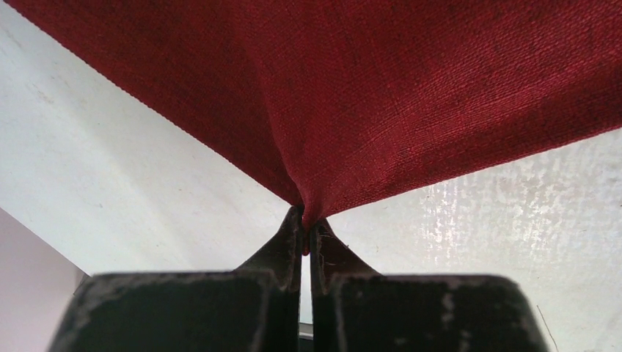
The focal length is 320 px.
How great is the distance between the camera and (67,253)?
316 millimetres

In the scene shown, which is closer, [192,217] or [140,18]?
[140,18]

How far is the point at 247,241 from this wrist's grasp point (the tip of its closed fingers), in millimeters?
77

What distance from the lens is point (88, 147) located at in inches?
7.19

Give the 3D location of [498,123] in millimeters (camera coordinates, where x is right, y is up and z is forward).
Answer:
(60, 17, 102)

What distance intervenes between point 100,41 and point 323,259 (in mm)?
103

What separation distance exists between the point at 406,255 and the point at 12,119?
9.49 inches

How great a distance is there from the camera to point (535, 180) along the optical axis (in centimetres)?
12.3

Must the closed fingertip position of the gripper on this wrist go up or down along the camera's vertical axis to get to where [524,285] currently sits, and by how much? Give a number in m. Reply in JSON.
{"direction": "down", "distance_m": 0.041}

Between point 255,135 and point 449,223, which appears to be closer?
point 255,135

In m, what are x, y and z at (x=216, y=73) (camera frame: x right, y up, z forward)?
(-0.034, 0.037, 0.113)

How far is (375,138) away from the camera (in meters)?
0.112

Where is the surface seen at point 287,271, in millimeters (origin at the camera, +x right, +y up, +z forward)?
(-6, -22, 75)

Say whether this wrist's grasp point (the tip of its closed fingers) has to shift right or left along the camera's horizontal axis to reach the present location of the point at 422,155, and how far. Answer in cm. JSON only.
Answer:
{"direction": "right", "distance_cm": 4.2}

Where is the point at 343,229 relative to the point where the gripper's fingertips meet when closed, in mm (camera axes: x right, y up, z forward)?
(19, -11, 25)

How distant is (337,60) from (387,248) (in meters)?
0.113

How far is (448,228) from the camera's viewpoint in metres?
0.153

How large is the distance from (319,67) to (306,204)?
2.06 inches

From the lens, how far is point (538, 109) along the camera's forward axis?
3.82 inches

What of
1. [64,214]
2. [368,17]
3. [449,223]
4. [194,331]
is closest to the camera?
[194,331]

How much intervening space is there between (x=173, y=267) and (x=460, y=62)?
26.7cm

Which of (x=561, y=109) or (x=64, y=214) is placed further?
(x=64, y=214)

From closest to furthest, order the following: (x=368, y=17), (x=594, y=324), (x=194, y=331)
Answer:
(x=194, y=331)
(x=368, y=17)
(x=594, y=324)

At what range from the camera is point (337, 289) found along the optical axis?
3.6 centimetres

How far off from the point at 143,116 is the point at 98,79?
0.079 ft

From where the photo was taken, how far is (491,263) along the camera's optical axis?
0.535ft

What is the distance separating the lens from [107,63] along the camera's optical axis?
0.109 meters
